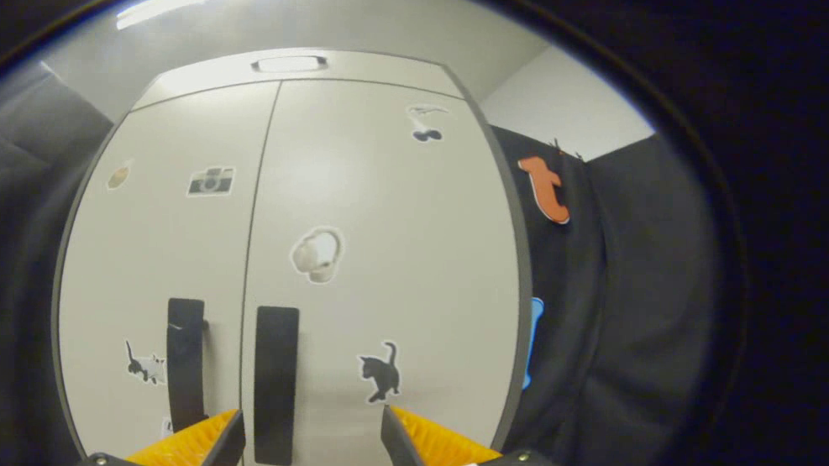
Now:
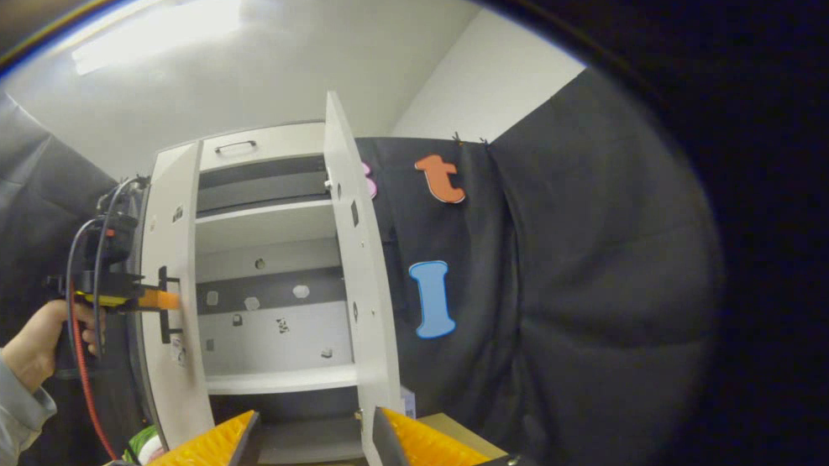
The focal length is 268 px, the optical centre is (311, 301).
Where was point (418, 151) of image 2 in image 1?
[519, 147]
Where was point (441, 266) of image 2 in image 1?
[537, 305]
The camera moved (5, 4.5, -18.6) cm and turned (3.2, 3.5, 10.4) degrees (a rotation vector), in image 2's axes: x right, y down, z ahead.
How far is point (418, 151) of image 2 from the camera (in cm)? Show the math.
In image 1: (519, 147)
Lens distortion: too large to triangulate
Depth ≈ 54.4 cm
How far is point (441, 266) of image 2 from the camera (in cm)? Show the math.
In image 1: (537, 305)
Lens distortion: too large to triangulate
Depth ≈ 51.3 cm
